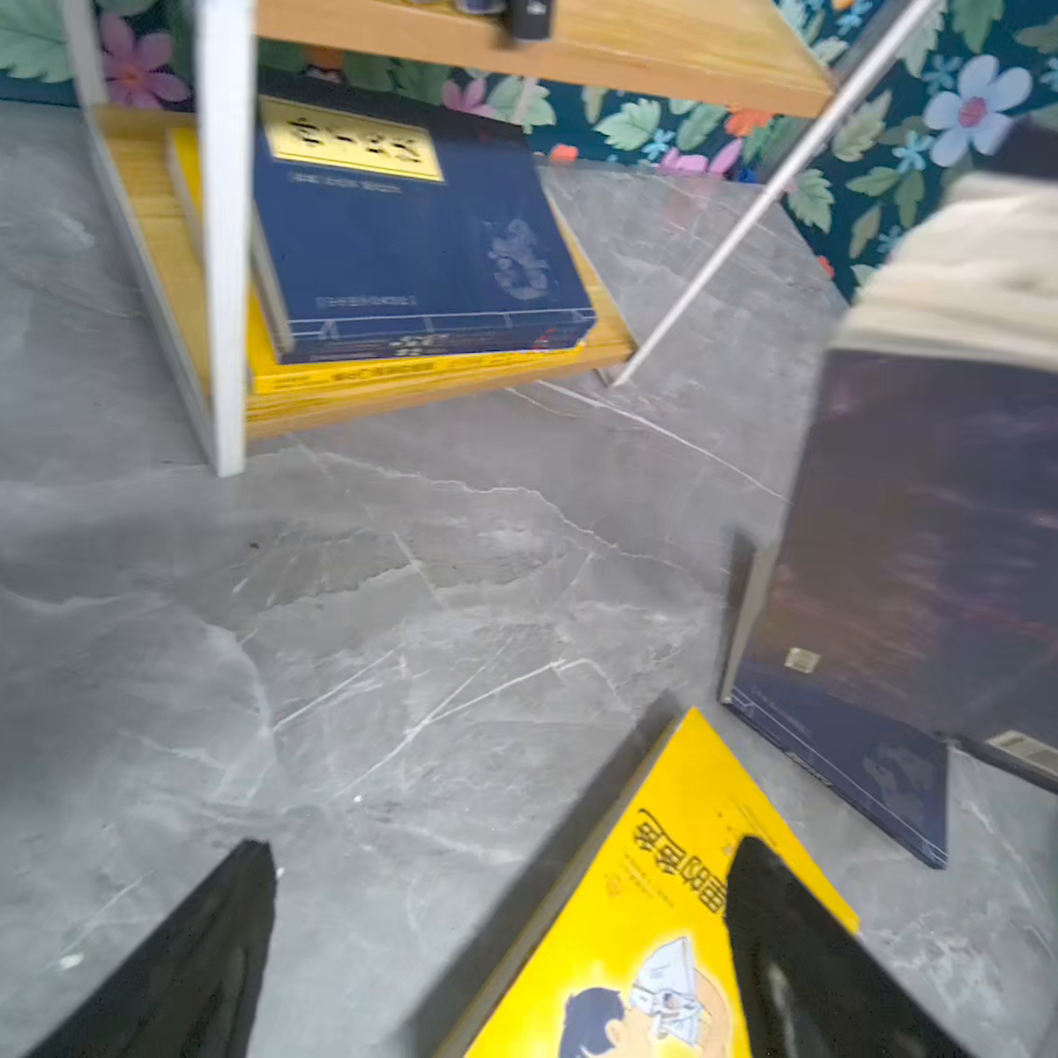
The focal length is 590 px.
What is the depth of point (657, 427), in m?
0.46
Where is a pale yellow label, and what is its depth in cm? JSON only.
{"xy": [308, 134], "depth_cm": 28.7}
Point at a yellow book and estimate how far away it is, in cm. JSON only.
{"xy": [614, 979], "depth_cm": 26.1}
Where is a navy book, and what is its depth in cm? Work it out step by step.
Position in the image: (408, 240)
Edges: (414, 101), (428, 355)
Span in pixels = √((428 − 414)² + (355 − 101)²) = 254 px
True span ≈ 14.0 cm
Distance = focal length × true span / span in pixels = 590 × 14.0 / 254 = 32.5 cm
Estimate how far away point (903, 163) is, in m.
0.67
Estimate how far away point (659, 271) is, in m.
0.56
